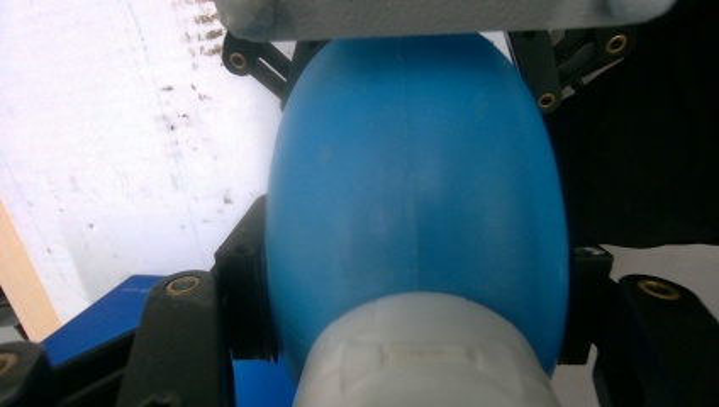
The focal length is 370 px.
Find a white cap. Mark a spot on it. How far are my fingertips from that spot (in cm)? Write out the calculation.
Where the fingertips would meet: pixel (391, 228), depth ≈ 11.4 cm
White cap: pixel (421, 350), depth ≈ 5.0 cm
Forward = object depth − fingertip depth = 5.0 − 11.4 = -6.4 cm
Right of the fingertips ≈ -0.1 cm
Down from the fingertips ≈ 1.2 cm
Total distance = √(forward² + right² + down²) = √((-6.4)² + (-0.1)² + 1.2²) = 6.5 cm
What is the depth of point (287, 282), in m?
0.072
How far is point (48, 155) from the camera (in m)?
0.337
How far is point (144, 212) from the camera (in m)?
0.347
